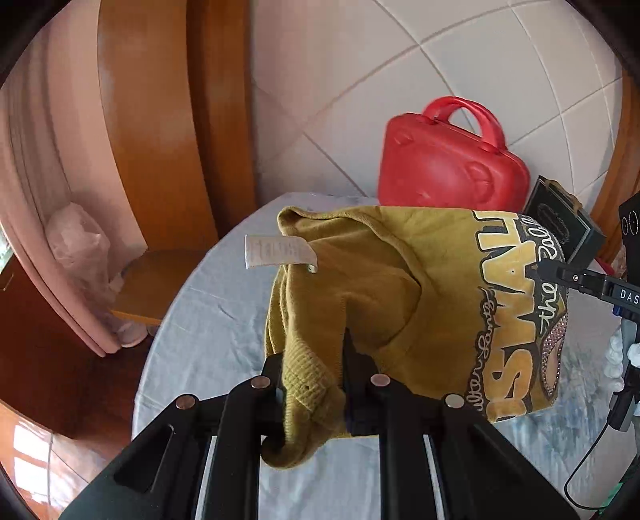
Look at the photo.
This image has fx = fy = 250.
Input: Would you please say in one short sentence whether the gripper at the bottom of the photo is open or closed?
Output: The gripper is open.
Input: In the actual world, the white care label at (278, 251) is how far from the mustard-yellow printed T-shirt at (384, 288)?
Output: 5.6 cm
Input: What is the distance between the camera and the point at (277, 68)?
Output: 46.4 cm
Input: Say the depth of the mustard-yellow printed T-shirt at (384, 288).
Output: 12.3 cm
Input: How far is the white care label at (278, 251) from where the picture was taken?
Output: 11.2 cm
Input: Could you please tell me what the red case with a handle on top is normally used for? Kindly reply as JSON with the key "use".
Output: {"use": "storing and carrying small items"}
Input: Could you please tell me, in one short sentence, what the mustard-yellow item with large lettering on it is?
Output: It is a printed piece of clothing that looks like a shirt.
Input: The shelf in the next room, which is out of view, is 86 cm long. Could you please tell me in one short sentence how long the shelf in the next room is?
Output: The shelf in the next room is 86 cm long.
